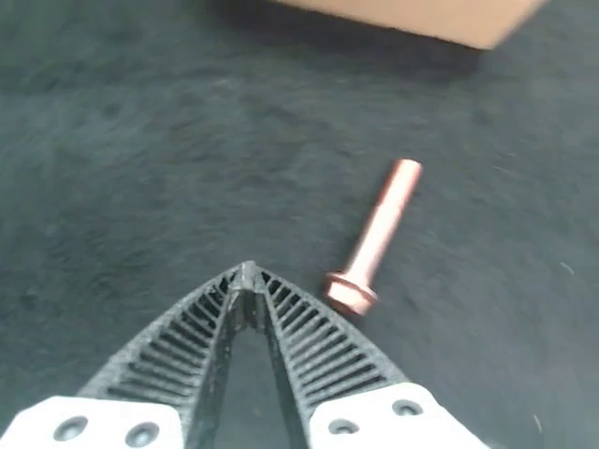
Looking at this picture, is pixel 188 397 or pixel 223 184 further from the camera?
pixel 223 184

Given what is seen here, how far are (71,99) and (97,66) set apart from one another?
0.017 m

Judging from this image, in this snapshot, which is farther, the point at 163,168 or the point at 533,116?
the point at 533,116

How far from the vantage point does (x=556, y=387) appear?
0.188 m

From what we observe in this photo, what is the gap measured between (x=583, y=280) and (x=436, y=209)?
0.084 metres

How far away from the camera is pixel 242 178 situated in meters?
0.173

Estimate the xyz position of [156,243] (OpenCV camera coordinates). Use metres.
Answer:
(-0.049, 0.010, 0.158)

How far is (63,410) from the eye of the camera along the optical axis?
71 mm

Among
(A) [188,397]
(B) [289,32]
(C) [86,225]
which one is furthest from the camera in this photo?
(B) [289,32]

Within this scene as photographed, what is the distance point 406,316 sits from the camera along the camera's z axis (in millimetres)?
178

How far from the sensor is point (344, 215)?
18.2 cm

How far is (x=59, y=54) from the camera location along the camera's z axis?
0.166 m

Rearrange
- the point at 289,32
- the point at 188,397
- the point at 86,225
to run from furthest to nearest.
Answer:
1. the point at 289,32
2. the point at 86,225
3. the point at 188,397

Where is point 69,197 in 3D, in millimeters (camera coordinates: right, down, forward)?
(-79, -7, 154)

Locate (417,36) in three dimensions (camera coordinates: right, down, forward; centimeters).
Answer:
(6.4, -9.1, 21.5)

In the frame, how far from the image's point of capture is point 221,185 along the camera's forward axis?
0.558 feet

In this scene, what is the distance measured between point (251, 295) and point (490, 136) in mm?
158

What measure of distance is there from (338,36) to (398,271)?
0.371 feet

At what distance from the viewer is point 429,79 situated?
0.211 m

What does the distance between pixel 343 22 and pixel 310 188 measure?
0.087m

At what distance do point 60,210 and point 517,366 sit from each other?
196 mm

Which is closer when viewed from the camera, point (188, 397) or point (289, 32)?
point (188, 397)

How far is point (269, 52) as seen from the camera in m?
0.191
